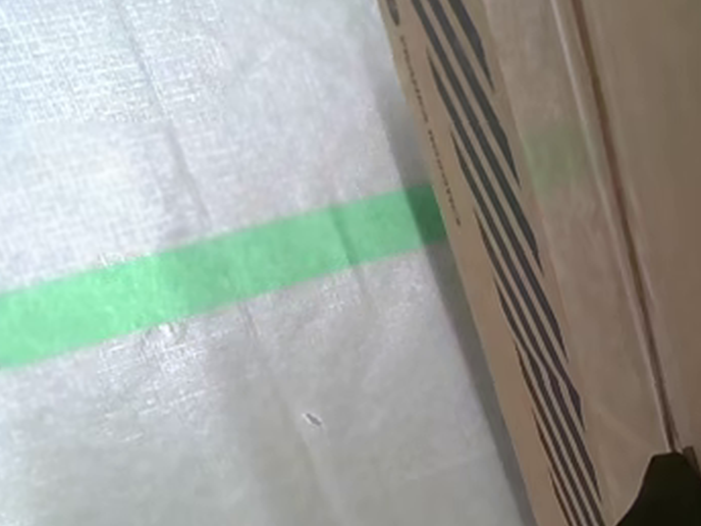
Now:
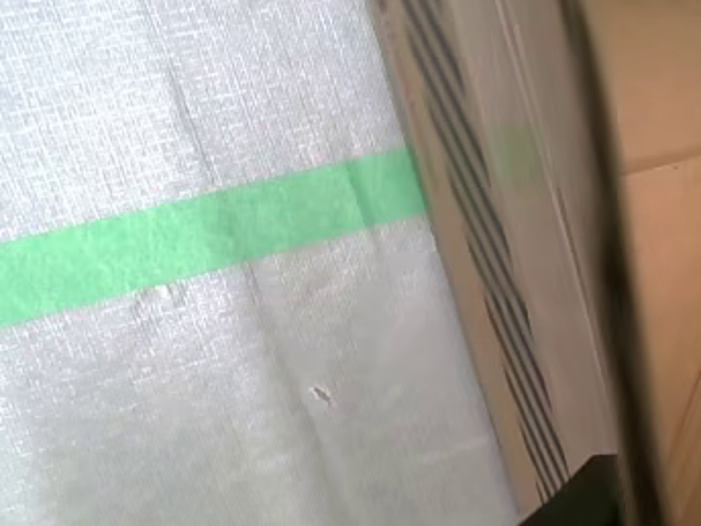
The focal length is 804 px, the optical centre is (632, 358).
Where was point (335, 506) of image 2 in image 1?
[327, 523]
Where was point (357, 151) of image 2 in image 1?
[341, 198]
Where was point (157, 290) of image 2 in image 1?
[160, 328]
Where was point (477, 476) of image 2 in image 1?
[458, 491]
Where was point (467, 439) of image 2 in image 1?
[448, 457]
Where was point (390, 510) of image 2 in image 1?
[378, 525]
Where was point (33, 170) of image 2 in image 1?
[47, 222]
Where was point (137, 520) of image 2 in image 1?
out of view
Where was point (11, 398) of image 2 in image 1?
[26, 431]
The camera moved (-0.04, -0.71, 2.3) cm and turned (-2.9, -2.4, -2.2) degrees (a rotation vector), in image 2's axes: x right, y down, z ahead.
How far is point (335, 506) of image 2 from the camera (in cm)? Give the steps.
Same point in image 1: (327, 523)
Lens distortion: small
With the camera's turn undone = (327, 523) rotated by (2.9, 2.4, 2.2) degrees = (362, 468)
Parallax in y = 468 - 506 = -38 px
Pixels from centre = 468 - 358 = 110 px
Depth = (focal length * move down - pixels from centre * move ahead) / parallax = (804 * (-0.71) - 110 * 2.3) / (-38) = (-570.84 - 253) / (-38) = -823.84 / (-38) = 21.7 cm
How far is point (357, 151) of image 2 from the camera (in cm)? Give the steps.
Same point in image 1: (341, 198)
Lens distortion: small
With the camera's turn undone = (341, 198) rotated by (2.9, 2.4, 2.2) degrees = (382, 147)
Parallax in x = 382 - 357 = 25 px
Pixels from centre = 382 - 632 = -250 px
Depth = (focal length * move right - pixels from centre * move ahead) / parallax = (804 * (-0.04) - (-250) * 2.3) / 25 = (-32.16 - (-575)) / 25 = 542.84 / 25 = 21.7 cm
